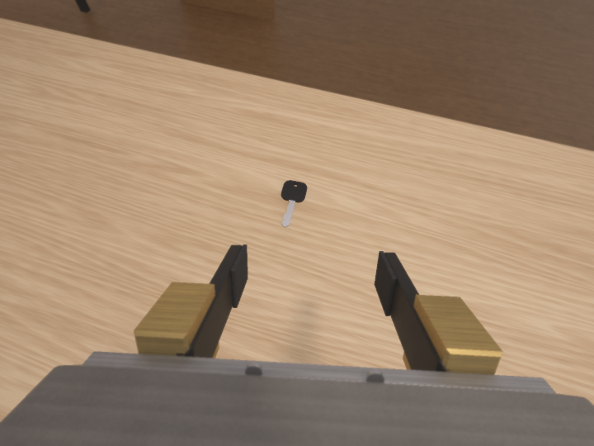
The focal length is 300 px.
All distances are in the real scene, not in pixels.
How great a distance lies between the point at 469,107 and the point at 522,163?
1.827m

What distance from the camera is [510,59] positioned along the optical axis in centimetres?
215.2

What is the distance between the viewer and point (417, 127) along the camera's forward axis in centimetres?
37.3

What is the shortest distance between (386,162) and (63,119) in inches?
15.28

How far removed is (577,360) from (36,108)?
2.011 feet

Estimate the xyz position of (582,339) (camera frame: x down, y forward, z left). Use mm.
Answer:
(96, 245, -233)

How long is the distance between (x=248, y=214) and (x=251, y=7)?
2613mm

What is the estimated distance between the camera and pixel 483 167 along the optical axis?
1.121 feet

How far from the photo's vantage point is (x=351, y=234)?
0.290 meters

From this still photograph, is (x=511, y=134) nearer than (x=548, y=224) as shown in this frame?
No

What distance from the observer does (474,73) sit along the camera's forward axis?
205.1 cm

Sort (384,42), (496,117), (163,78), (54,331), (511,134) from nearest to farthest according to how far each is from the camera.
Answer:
(54,331) < (511,134) < (163,78) < (496,117) < (384,42)

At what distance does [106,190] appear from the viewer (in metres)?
0.308

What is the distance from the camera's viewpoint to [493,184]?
32.9cm

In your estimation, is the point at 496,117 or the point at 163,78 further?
the point at 496,117

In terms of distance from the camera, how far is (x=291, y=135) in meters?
0.359

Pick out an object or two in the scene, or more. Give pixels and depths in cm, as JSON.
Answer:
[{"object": "key", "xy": [292, 197], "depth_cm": 30.7}]

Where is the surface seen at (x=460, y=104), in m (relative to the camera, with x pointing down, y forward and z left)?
(-0.739, 1.867, -1.022)
